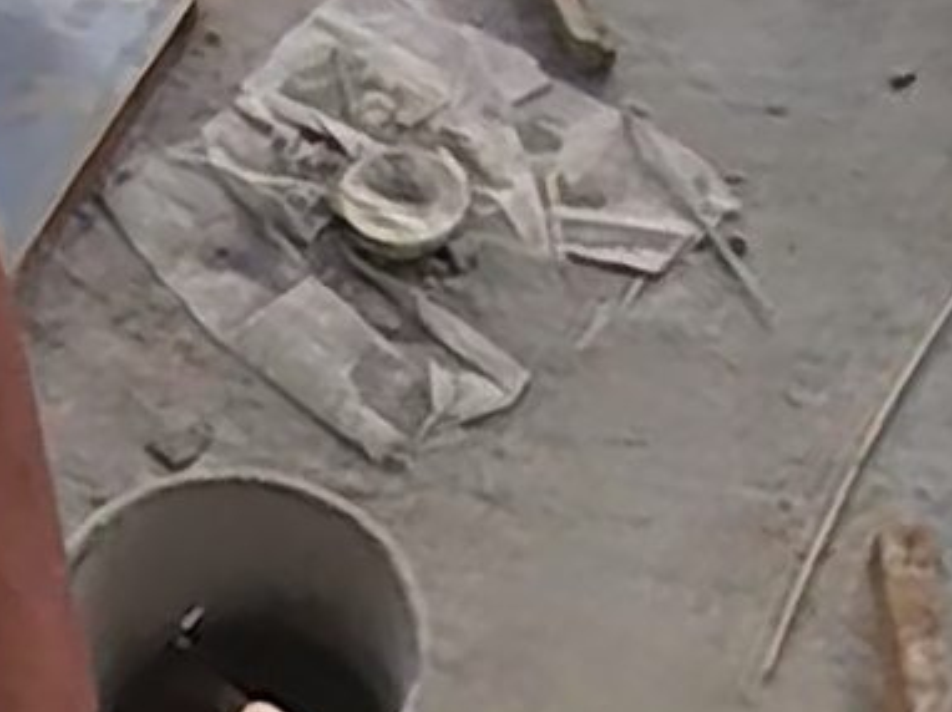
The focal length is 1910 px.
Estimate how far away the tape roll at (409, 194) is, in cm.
173.9
